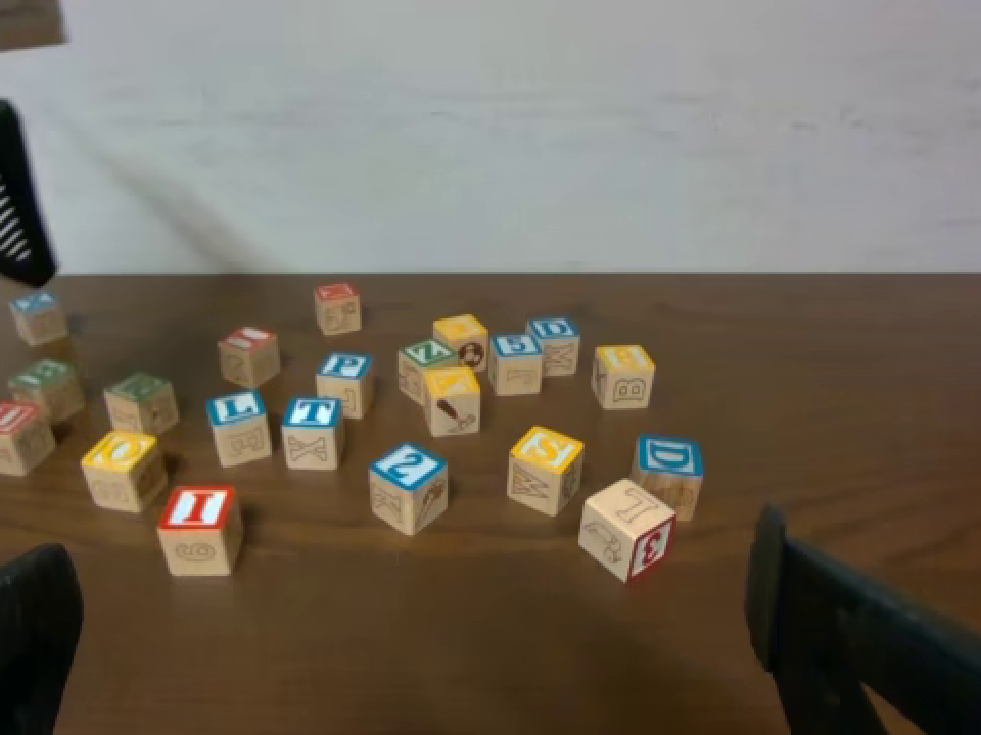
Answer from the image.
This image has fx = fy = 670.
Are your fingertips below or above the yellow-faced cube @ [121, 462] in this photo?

below

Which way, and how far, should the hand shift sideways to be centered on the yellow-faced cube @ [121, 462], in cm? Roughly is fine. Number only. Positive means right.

-15

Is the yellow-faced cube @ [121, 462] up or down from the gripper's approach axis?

down

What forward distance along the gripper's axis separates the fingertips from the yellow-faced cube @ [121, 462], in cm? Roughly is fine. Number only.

22

